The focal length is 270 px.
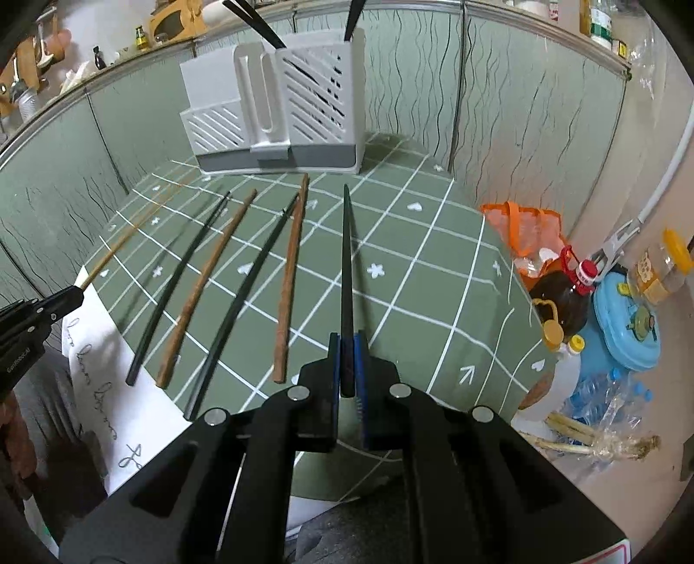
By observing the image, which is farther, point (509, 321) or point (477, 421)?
point (509, 321)

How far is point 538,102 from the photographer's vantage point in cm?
39.7

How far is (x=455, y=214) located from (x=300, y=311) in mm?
184

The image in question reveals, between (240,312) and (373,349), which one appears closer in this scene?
(373,349)

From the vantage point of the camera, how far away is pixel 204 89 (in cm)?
25.3

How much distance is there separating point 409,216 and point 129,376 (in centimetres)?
30.1

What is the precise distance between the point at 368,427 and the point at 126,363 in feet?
0.73

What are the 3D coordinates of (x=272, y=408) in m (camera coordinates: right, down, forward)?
(-0.022, 0.039, 0.071)

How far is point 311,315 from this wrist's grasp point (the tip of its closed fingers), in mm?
70

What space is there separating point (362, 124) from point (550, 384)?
49.5cm

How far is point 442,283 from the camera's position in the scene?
0.658ft

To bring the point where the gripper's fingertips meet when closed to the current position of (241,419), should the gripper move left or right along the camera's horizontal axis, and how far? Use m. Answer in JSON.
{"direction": "left", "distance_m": 0.034}

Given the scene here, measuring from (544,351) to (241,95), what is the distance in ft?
1.39

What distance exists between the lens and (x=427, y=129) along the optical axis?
0.61 meters

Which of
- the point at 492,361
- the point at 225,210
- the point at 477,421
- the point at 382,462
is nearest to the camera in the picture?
the point at 477,421

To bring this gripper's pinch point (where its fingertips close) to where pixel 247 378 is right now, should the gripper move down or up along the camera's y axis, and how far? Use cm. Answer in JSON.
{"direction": "down", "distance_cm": 3.2}

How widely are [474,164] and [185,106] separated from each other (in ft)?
3.30

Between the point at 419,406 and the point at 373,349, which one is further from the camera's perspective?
the point at 373,349

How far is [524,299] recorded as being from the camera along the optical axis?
222 millimetres

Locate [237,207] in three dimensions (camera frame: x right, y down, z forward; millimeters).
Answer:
(-125, -82, 286)

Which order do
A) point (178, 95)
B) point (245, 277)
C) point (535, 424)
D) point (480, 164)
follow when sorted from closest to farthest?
point (245, 277) → point (535, 424) → point (480, 164) → point (178, 95)

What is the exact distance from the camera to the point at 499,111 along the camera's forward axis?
472 mm

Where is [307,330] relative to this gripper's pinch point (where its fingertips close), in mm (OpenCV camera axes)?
(-28, 1, 57)

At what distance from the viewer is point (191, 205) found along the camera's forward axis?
0.980 feet

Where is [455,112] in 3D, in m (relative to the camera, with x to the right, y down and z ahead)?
(0.280, -0.417, 0.536)

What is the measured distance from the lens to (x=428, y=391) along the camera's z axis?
6.00 inches

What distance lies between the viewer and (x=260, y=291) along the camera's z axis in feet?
0.68
